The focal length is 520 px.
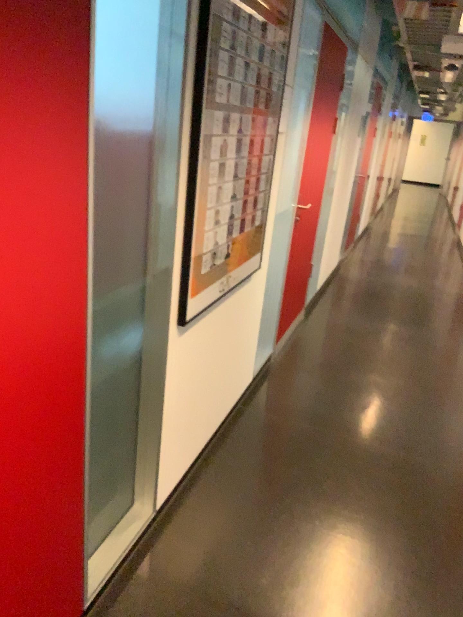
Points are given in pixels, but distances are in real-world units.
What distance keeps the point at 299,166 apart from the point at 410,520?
6.54 ft

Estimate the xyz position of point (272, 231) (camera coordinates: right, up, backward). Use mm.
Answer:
(235, 395, -2898)

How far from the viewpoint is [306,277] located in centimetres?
430

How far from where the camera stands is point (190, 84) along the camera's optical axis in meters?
1.51

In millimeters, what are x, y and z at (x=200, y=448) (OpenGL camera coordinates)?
(-145, -697, -2453)

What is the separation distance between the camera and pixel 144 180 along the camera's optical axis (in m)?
1.59

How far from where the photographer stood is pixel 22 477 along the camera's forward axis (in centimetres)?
114

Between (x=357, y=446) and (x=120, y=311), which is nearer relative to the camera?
(x=120, y=311)

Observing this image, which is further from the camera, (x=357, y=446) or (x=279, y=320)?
(x=279, y=320)

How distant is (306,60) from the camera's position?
2.80 m

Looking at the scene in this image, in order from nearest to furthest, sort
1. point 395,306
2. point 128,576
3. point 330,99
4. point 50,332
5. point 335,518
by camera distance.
point 50,332
point 128,576
point 335,518
point 330,99
point 395,306

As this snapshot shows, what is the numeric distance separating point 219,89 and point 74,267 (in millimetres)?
865

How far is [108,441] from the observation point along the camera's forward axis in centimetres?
181

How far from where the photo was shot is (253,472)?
2.41 m

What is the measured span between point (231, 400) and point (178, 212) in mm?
1445

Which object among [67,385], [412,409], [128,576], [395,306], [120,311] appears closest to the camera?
[67,385]

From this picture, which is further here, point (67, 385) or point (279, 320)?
point (279, 320)

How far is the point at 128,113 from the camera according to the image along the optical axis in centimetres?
145

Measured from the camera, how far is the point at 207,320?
2.11 m

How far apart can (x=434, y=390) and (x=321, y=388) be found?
781 mm

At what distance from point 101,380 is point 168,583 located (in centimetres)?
75

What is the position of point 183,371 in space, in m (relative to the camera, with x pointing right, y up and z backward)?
(-0.18, -0.27, -1.98)

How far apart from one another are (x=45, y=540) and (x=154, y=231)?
907 mm
